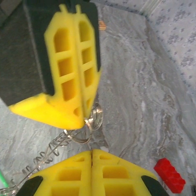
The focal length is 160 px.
The z-distance from the camera to point [66, 147] is 11.3 in.
The range offset of point [114, 47] beyond point [27, 14] is 17.9 in.
The camera depth at point [189, 75] is 24.1 in.
The range from the camera to point [69, 146] is 11.4 in.
From the lens, point [173, 165] is about 15.0 in away.
Along the camera's viewing axis, point [171, 134] is 16.9 in out.
